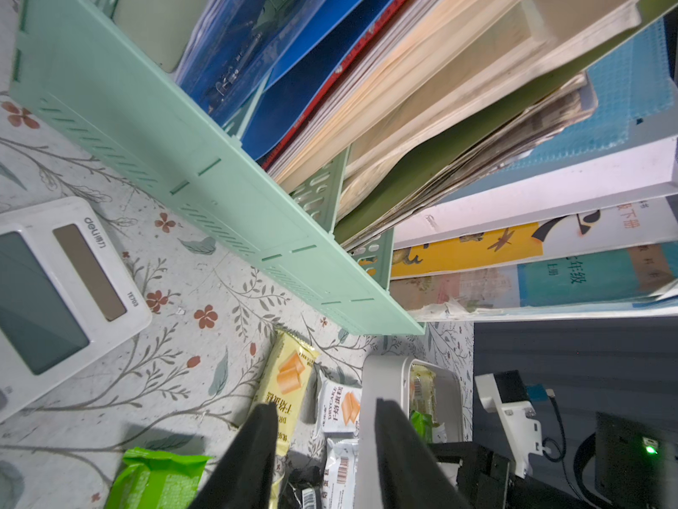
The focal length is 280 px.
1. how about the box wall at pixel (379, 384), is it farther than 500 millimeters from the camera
No
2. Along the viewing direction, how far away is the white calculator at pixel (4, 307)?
Somewhere near 116 millimeters.
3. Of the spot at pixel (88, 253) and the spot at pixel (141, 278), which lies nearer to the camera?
Pretty sure it's the spot at pixel (88, 253).
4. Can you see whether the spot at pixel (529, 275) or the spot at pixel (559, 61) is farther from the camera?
The spot at pixel (529, 275).
